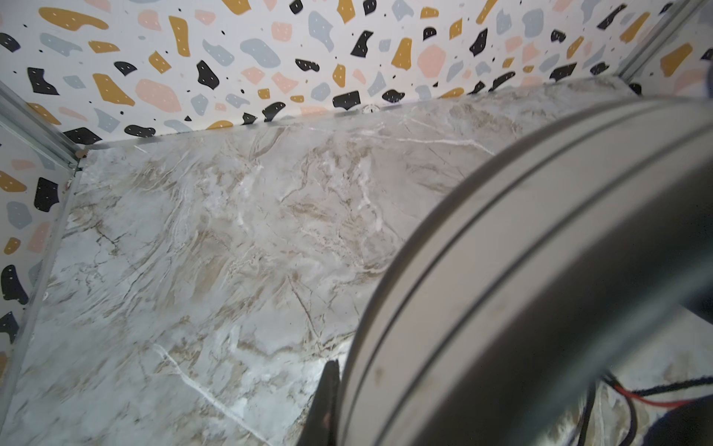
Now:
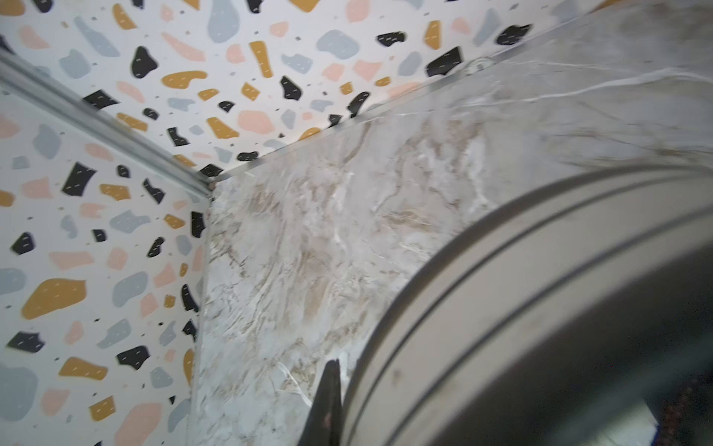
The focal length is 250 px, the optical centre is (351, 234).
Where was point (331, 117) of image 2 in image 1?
[245, 116]
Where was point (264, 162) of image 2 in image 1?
[161, 141]
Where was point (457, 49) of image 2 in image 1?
[356, 93]
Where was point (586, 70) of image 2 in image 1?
[432, 130]
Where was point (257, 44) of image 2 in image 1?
[178, 20]
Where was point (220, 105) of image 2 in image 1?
[116, 64]
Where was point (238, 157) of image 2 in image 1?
[127, 129]
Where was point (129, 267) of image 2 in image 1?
out of view
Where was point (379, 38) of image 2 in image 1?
[297, 61]
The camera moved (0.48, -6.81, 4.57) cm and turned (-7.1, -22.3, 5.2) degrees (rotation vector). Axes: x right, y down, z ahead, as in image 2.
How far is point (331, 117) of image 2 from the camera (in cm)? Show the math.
In image 1: (245, 116)
Lens distortion: small, but non-square pixels can throw off triangulation
Estimated depth ≈ 46.7 cm
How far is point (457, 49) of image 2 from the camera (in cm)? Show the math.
In image 1: (356, 93)
Lens distortion: small, but non-square pixels can throw off triangulation
Estimated depth ≈ 38.8 cm
